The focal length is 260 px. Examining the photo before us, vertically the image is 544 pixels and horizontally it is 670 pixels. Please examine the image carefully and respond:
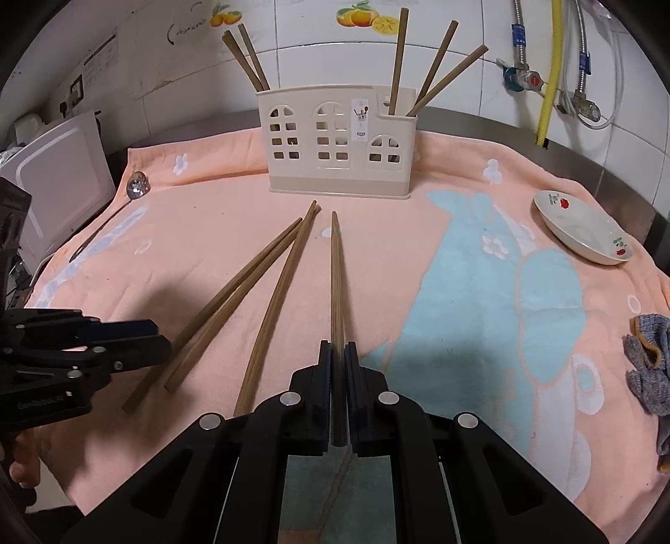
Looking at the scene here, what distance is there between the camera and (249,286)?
0.195 metres

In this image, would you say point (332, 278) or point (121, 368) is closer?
point (121, 368)

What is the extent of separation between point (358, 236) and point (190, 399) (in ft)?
0.649

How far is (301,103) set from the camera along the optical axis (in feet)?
0.778

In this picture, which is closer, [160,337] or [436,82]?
[160,337]

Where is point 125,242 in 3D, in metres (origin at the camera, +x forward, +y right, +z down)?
(0.269, -0.292, -0.059)

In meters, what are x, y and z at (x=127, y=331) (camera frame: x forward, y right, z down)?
(0.126, -0.135, 0.031)

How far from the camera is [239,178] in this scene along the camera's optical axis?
0.383 m

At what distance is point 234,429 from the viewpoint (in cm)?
6.9

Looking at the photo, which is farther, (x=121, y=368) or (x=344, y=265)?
(x=344, y=265)

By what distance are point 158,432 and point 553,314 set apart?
0.988 ft

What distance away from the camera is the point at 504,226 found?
10.25 inches

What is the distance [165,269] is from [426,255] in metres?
0.251

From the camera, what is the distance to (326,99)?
229 millimetres

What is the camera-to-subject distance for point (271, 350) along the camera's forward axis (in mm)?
154

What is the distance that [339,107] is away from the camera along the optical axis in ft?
0.770

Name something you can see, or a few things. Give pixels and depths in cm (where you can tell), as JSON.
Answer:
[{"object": "white appliance", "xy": [59, 176]}, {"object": "slotted metal spoon", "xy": [136, 186], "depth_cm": 39.2}, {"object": "grey cloth", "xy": [649, 368]}, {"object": "cream utensil holder", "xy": [337, 142], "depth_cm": 26.7}, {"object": "white floral dish", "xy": [586, 228]}]

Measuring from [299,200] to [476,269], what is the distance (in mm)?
219
